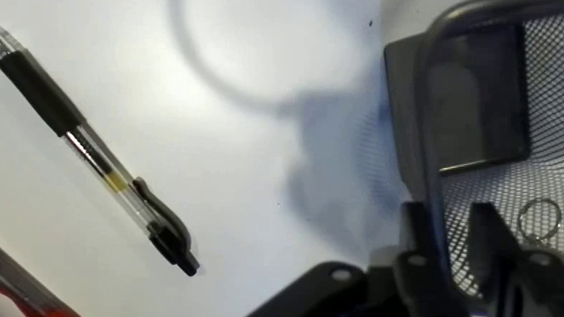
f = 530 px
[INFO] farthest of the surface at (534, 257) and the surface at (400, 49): The surface at (400, 49)
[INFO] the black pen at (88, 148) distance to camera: 255 mm
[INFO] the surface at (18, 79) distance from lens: 244 mm
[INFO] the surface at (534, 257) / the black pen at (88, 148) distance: 202 mm
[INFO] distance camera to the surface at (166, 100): 255 mm
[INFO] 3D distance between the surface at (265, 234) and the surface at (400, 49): 115 mm
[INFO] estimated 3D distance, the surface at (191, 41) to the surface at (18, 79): 74 mm
